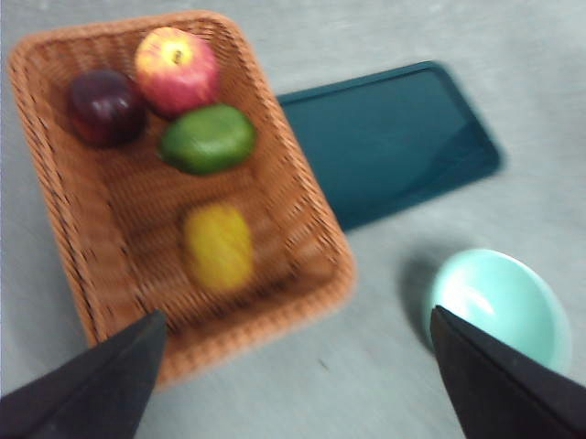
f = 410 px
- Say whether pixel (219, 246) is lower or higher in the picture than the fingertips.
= Higher
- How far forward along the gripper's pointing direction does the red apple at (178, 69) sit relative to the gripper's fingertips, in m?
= 0.259
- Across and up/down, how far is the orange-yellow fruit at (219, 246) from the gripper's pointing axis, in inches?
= 2.4 to the left; 2.3 down
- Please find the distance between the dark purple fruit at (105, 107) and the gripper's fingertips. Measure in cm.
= 28.1
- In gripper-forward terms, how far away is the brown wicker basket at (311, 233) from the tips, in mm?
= 219
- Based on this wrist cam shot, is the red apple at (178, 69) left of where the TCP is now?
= Yes
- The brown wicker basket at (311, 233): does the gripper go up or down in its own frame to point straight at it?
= down
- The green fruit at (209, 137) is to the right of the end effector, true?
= No
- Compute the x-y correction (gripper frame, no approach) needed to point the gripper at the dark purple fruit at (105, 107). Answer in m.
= 0.153 to the left; 0.039 up
